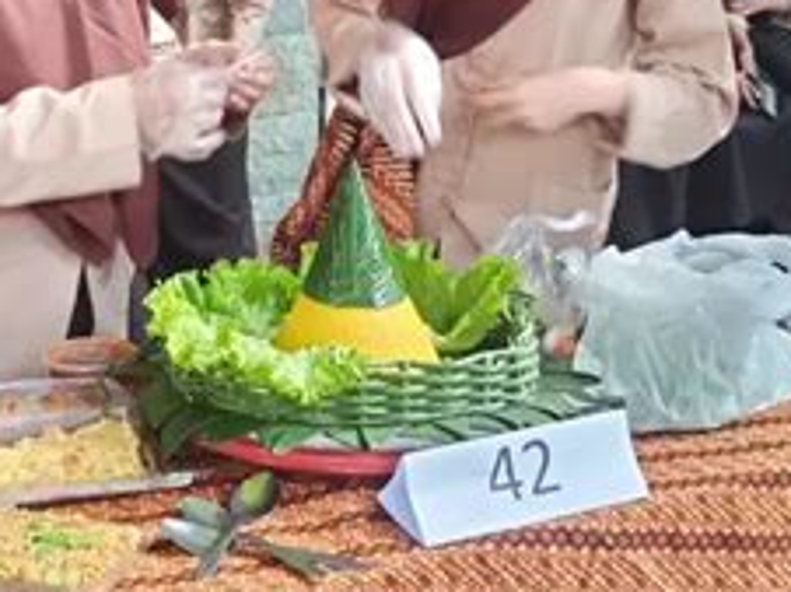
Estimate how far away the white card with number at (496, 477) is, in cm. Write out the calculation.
Edges: (382, 508), (636, 453)
Real size ≈ 19.4 cm
Size in pixels = √((636 − 382)² + (508 − 453)²) = 260 px
Focal length ≈ 1540 px
Depth = focal length × real size ÷ size in pixels = 1540 × 19.4 ÷ 260 = 114.9 cm
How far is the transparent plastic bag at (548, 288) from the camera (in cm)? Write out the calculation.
Edges: (554, 216), (555, 355)
Real size ≈ 13.1 cm
Size in pixels = √((555 − 554)² + (355 − 216)²) = 139 px
Depth = focal length × real size ÷ size in pixels = 1540 × 13.1 ÷ 139 = 145.1 cm
